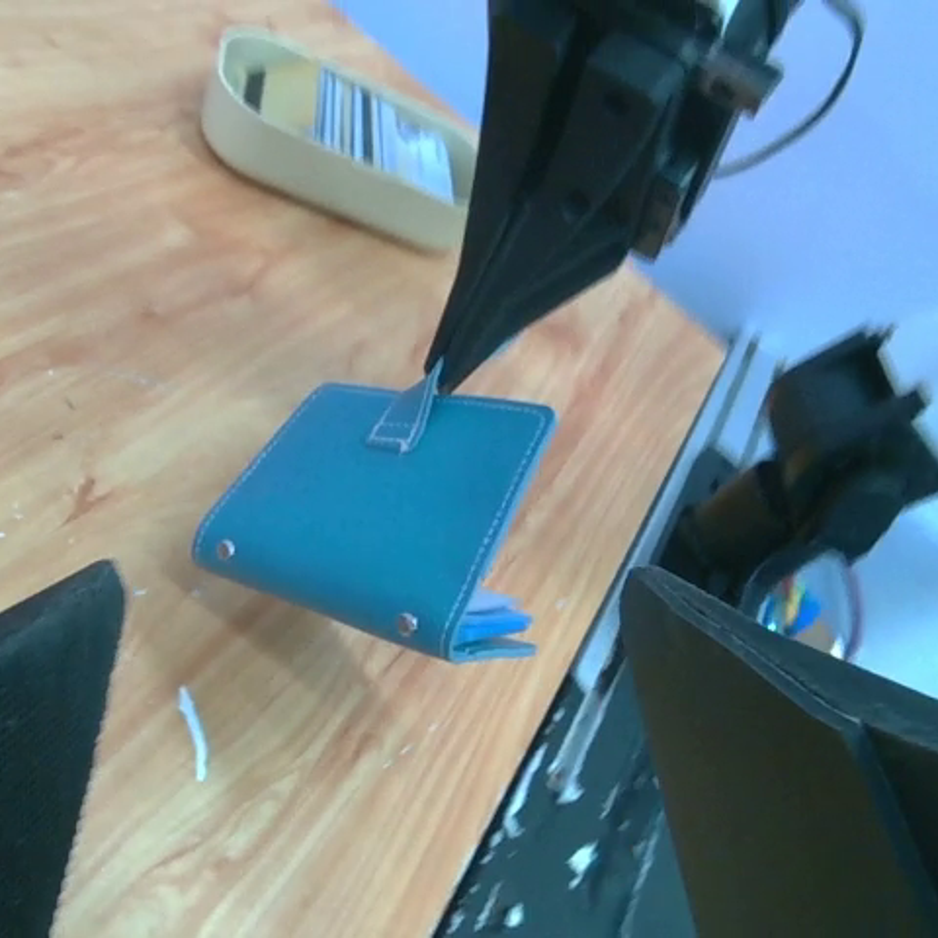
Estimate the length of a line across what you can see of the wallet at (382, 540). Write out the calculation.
Physical size ~ 8.4 cm
Opposite edges: (352, 626), (437, 388)
Size in the image = sqrt((437 - 352)**2 + (626 - 388)**2) = 253 px
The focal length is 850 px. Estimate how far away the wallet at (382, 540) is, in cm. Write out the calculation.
Distance = focal length * physical size / size in the image = 850 * 8.4 / 253 = 28.2 cm
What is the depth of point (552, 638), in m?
0.407
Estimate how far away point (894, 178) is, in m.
0.629
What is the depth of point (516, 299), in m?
0.275
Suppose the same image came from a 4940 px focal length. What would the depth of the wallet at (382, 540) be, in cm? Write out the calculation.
Distance = focal length * physical size / size in the image = 4940 * 8.4 / 253 = 164.0 cm
